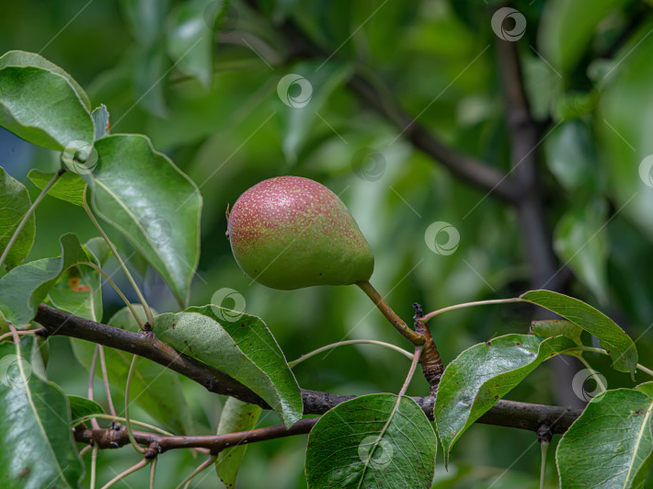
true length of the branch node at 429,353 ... 1.3 inches
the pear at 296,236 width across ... 1.5 inches
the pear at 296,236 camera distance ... 15.3 inches
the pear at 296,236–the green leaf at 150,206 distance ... 2.6 inches
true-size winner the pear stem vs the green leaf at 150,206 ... the green leaf
